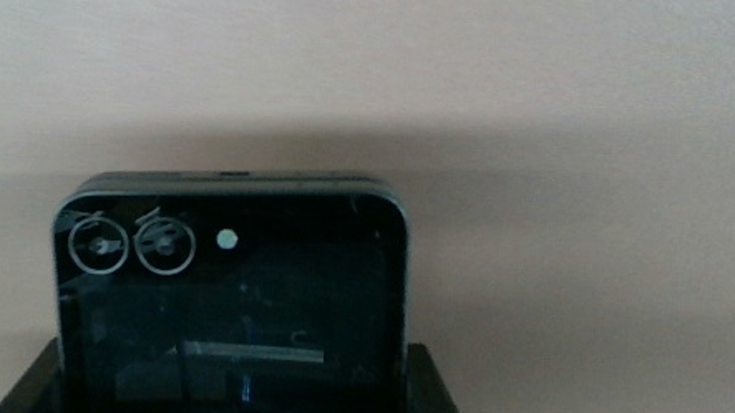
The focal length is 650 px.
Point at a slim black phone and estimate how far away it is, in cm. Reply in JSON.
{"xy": [234, 299], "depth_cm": 12.9}
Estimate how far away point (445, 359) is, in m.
0.19
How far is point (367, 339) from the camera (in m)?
0.13
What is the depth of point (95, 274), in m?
0.13
